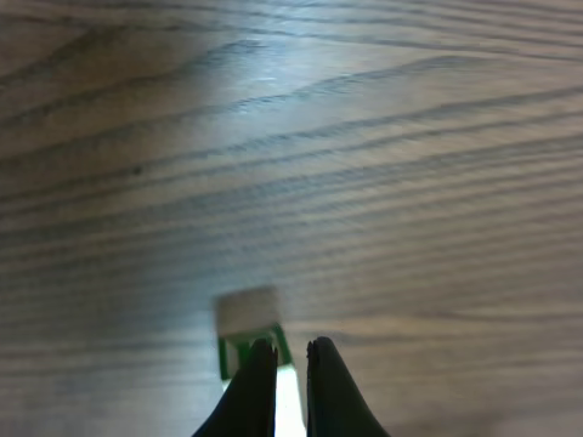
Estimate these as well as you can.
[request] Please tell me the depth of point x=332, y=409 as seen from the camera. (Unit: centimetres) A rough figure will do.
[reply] Along the camera's viewing axis, point x=332, y=409 is 6 cm out.
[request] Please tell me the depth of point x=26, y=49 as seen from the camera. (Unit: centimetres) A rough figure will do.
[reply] Along the camera's viewing axis, point x=26, y=49 is 13 cm out.
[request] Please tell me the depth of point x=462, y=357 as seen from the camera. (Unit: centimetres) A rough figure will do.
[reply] Along the camera's viewing axis, point x=462, y=357 is 22 cm out.
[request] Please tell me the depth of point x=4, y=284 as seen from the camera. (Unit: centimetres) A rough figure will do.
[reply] Along the camera's viewing axis, point x=4, y=284 is 15 cm out.
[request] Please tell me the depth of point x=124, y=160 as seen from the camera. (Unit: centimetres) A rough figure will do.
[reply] Along the camera's viewing axis, point x=124, y=160 is 14 cm out.
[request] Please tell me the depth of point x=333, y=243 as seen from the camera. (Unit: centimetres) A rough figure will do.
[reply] Along the camera's viewing axis, point x=333, y=243 is 17 cm out.
